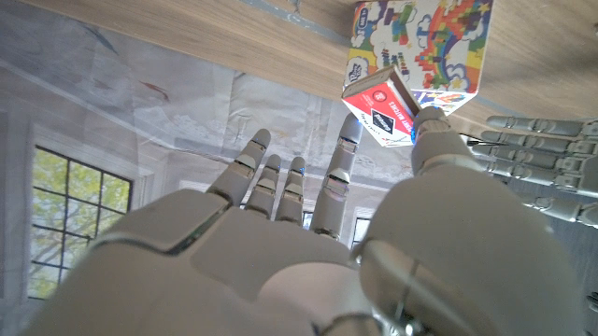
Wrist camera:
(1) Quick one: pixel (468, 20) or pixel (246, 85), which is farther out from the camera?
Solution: Pixel (246, 85)
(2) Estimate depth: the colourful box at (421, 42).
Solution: Around 210 millimetres
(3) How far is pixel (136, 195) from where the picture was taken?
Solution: Around 456 millimetres
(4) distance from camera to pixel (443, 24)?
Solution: Around 205 millimetres
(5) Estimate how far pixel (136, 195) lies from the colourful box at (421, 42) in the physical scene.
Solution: Around 569 millimetres
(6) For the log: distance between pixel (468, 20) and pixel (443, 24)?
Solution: Around 21 millimetres
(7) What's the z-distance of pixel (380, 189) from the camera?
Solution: Around 669 millimetres
